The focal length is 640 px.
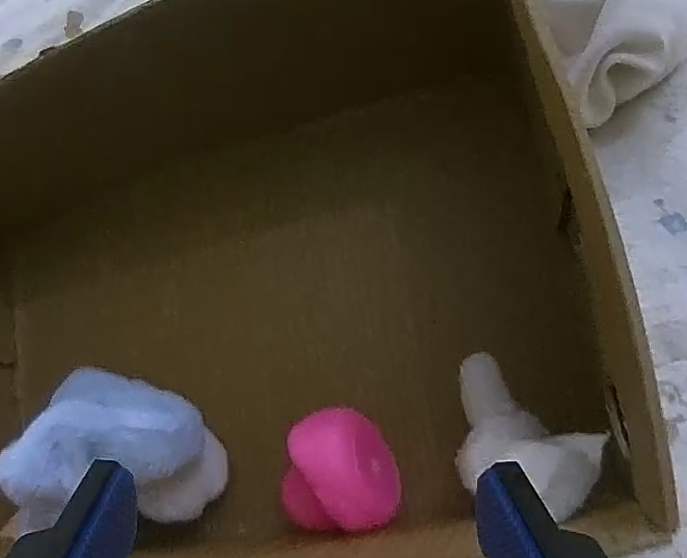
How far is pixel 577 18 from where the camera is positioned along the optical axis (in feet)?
0.825

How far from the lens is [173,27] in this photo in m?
0.200

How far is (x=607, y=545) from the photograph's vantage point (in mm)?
127

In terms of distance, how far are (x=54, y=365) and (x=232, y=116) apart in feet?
0.497

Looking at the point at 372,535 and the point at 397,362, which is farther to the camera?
the point at 397,362

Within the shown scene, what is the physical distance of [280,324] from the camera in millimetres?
262

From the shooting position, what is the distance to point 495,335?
23.5 cm

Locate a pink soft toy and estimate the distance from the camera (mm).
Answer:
(342, 470), 201 mm

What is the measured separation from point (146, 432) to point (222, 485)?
49 millimetres

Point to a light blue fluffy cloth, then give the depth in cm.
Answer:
[119, 444], 20.4 cm

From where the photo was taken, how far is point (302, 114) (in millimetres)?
273

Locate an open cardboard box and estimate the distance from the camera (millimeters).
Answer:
(617,257), 135 millimeters

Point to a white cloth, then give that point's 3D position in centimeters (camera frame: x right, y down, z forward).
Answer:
[612,28], at (11.4, -10.6, 23.9)

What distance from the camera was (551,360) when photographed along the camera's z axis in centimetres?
22.5

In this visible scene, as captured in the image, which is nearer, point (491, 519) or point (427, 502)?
point (491, 519)

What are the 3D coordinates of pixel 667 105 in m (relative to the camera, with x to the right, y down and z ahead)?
(0.153, -0.083, 0.266)

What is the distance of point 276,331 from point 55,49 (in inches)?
5.56

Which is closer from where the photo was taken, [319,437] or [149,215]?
[319,437]

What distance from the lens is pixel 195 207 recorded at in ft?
0.941

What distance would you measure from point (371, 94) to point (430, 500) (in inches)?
6.50

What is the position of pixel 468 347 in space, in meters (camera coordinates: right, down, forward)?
(0.047, 0.025, 0.237)
